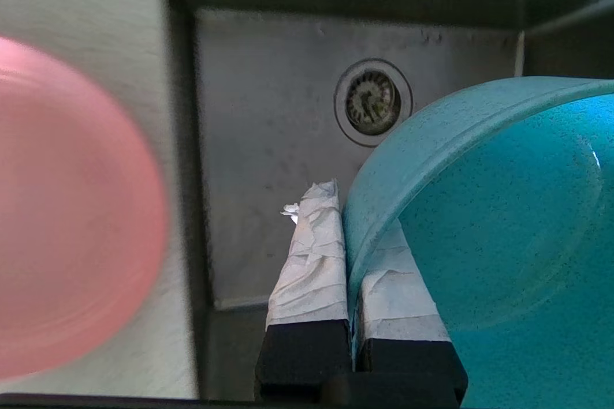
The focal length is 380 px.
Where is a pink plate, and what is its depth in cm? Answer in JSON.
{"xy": [51, 214], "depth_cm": 23.5}
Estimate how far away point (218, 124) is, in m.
0.473
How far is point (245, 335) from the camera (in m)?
0.448
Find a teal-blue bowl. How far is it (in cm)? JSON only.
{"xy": [520, 175], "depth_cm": 13.7}
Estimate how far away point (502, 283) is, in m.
0.150
